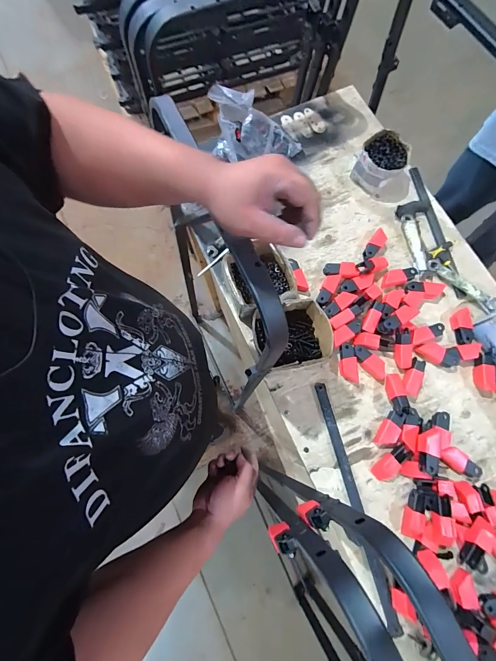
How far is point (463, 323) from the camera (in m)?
0.697
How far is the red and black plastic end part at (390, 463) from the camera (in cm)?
63.1
